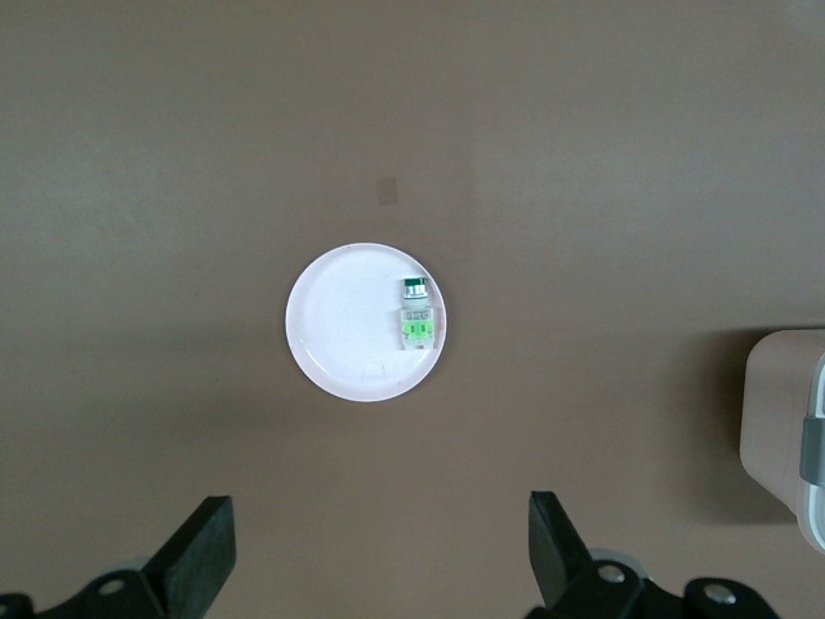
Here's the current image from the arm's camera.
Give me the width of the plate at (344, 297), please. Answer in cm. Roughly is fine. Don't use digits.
eighteen centimetres

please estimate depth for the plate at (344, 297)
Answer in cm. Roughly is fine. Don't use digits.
fifty-nine centimetres

